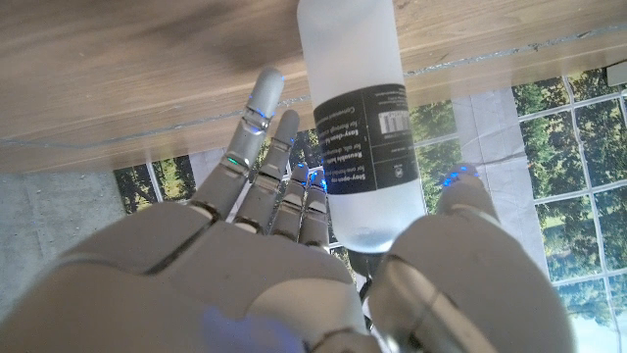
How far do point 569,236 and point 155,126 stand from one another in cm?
91.5

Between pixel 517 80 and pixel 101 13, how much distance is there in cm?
67.9

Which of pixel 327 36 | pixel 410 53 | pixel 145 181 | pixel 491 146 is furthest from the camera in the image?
pixel 145 181

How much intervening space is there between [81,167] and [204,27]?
0.571 m

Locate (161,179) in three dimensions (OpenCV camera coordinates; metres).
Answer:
(-0.441, -0.012, 0.622)

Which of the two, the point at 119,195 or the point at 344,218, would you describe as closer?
the point at 344,218

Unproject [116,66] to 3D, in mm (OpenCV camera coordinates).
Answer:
(-151, -82, 165)

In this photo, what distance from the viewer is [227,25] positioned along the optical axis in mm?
146

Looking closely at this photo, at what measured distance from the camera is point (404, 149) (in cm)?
12.0

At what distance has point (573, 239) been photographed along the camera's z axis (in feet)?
1.793

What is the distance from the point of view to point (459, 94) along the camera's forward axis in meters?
0.514

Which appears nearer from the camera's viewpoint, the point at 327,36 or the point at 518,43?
the point at 327,36

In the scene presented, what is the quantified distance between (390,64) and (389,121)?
0.095 ft

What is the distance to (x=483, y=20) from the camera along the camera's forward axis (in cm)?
20.1

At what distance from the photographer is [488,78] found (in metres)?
0.416

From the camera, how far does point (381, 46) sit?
0.117 m

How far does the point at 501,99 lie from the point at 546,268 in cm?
41.0

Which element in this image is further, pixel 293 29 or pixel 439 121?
pixel 439 121

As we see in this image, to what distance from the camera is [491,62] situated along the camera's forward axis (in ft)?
1.062

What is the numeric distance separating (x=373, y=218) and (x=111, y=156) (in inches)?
21.81

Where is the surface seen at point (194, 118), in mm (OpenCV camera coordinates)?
(-174, -87, 312)

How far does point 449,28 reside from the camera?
0.205 metres

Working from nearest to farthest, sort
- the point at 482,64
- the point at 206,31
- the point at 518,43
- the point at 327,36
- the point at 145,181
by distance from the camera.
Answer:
the point at 327,36 → the point at 206,31 → the point at 518,43 → the point at 482,64 → the point at 145,181
